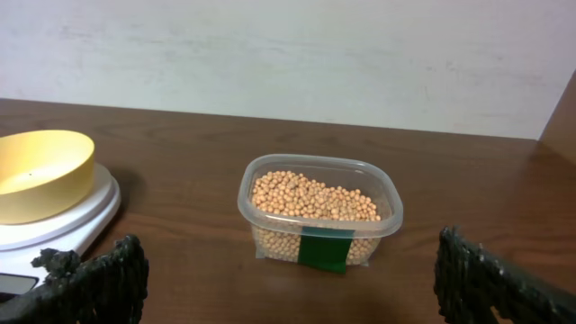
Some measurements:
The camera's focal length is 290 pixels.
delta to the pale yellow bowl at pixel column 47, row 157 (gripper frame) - 27.3 cm left / 6.2 cm down / 22.7 cm forward.
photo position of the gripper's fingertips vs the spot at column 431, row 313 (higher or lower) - Higher.
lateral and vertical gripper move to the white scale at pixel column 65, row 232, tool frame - 21.1 cm left / 10.6 cm down.
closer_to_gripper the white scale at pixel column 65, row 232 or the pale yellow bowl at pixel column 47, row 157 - The white scale.
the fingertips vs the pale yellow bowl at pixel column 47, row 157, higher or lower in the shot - Lower.
